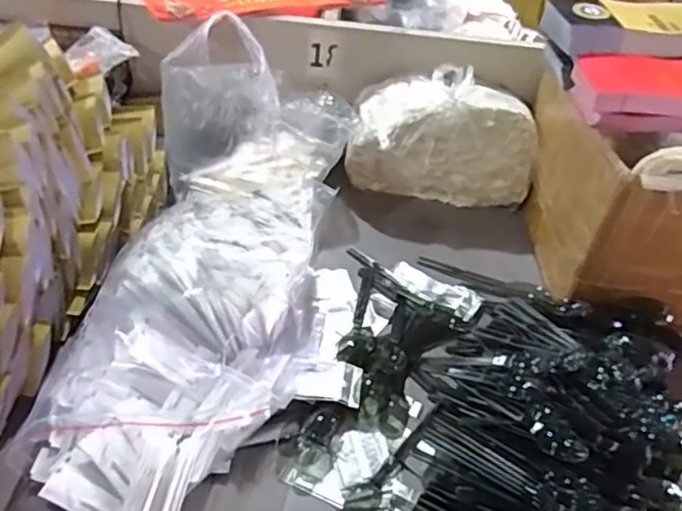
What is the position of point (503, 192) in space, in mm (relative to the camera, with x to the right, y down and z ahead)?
(232, -90, 918)

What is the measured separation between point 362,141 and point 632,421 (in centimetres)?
48.7

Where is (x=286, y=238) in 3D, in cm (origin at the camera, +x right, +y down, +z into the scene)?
(-5.9, -1.8, 69.4)

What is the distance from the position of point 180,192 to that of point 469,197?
410 mm

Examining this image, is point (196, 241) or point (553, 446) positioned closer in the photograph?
point (553, 446)

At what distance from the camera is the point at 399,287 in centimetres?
79.7

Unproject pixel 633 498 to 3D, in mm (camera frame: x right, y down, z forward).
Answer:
(262, 218, 575)

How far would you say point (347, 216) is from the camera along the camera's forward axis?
0.890 m

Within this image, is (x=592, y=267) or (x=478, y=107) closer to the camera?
(x=592, y=267)

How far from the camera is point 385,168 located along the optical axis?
896 mm

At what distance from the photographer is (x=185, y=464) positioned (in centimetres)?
57.3

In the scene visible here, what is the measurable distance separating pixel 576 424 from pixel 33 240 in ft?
1.753

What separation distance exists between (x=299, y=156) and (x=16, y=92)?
1.093 feet

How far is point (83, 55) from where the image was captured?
852 millimetres

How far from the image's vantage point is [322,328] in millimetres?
721

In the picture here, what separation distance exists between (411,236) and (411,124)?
16.0 centimetres

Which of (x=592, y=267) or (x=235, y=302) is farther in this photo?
(x=592, y=267)

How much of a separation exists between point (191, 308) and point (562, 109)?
514mm

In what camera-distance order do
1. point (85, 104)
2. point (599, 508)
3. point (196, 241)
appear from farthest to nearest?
point (85, 104) > point (196, 241) > point (599, 508)

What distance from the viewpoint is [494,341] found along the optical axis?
0.699 meters

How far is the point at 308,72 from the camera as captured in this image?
0.918m

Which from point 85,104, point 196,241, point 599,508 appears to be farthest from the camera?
point 85,104

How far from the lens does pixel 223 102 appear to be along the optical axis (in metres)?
0.725
